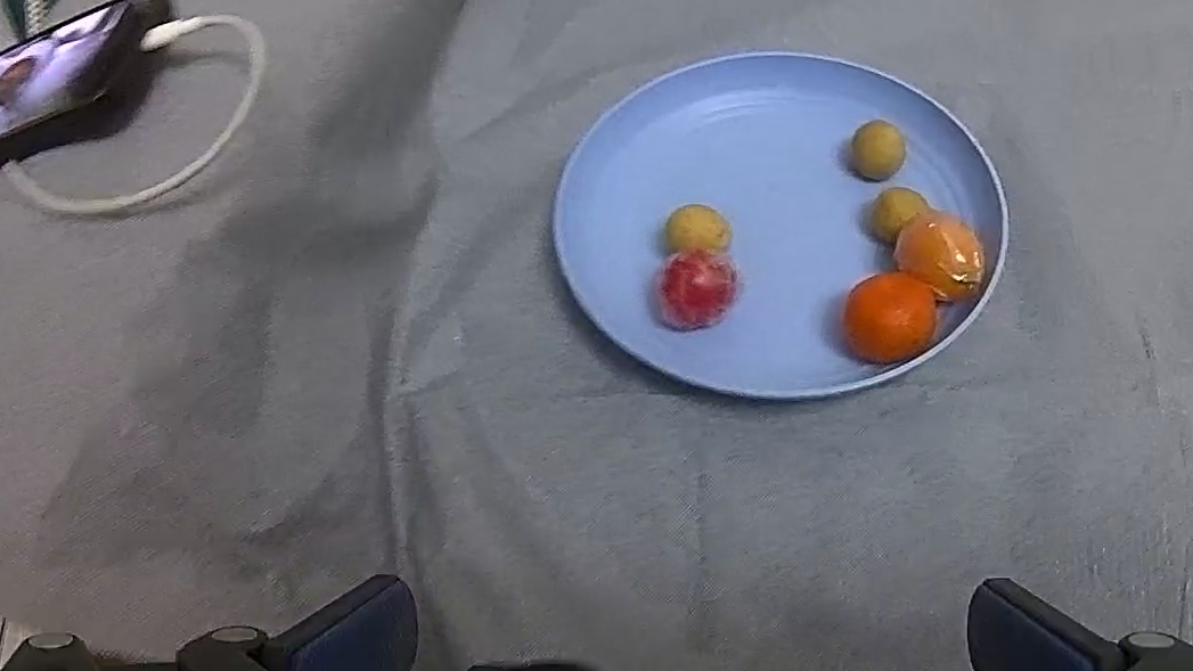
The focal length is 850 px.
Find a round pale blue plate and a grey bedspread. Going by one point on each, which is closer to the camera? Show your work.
Round pale blue plate: pixel (609, 212), depth ≈ 38.2 cm
Grey bedspread: pixel (1122, 361), depth ≈ 33.0 cm
Comparison: 33.0 < 38.2
Closer to the camera: grey bedspread
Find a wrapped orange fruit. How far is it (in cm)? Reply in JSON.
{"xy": [938, 254], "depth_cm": 33.1}
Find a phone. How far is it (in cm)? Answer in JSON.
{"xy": [26, 92], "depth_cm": 23.5}
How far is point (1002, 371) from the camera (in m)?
0.335
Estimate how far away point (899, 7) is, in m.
0.460
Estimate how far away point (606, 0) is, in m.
0.487
